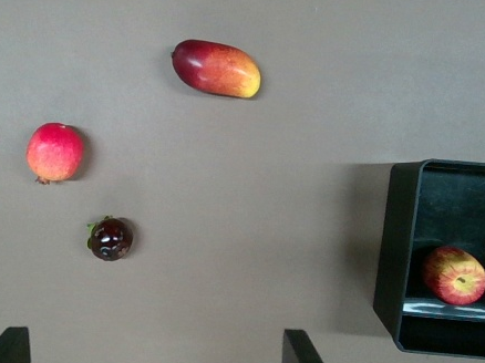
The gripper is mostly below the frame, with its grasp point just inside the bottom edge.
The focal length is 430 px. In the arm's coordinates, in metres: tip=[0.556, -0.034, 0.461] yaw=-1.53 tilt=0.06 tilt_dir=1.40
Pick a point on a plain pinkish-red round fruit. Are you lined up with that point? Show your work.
Plain pinkish-red round fruit: at (54, 148)
Where the gripper would land: (195, 208)
Offset right in the picture ≈ -0.180 m
Offset up in the picture ≈ 0.089 m
Picture right, in the arm's axes = (cos(yaw), sin(yaw)) = (cos(-1.53), sin(-1.53)) = (0.041, -0.999)
Picture up, in the arm's axes = (-sin(yaw), cos(yaw)) = (0.999, 0.041)
Move = offset right × picture right + offset up × picture up = -0.180 × (0.041, -0.999) + 0.089 × (0.999, 0.041) = (0.082, 0.183) m
Target = tip + move = (0.556, -0.034) + (0.082, 0.183) = (0.638, 0.149) m
Distance to move = √(0.082² + 0.183²) = 0.201 m
Lined up (within 0.02 m)? 0.201 ≥ 0.02, so no
